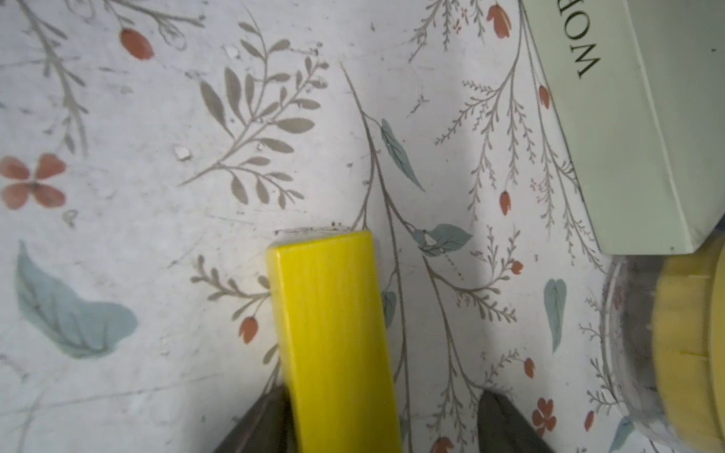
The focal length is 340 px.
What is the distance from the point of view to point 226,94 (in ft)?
0.33

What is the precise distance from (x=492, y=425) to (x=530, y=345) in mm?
81

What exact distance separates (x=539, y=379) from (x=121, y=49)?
188 millimetres

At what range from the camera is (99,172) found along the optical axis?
0.09 m

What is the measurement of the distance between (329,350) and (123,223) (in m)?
0.06

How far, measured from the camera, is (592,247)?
179 millimetres

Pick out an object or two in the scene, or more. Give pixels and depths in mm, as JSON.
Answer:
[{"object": "tabletop", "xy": [96, 128], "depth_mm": 87}]

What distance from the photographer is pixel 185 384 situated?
3.60 inches

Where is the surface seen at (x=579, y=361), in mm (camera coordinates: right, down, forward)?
(110, 63, 167)

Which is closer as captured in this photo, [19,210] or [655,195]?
[19,210]

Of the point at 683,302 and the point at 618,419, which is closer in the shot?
the point at 683,302

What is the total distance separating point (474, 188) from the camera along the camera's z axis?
0.14 metres

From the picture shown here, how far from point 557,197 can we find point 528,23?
83 millimetres

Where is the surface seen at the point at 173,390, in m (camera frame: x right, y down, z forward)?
(-0.046, 0.038, 0.090)

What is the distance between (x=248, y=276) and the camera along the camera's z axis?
3.93 inches

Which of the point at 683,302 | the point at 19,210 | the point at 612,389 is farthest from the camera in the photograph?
the point at 612,389

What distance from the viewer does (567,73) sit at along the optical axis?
15.8cm

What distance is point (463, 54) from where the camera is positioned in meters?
0.14
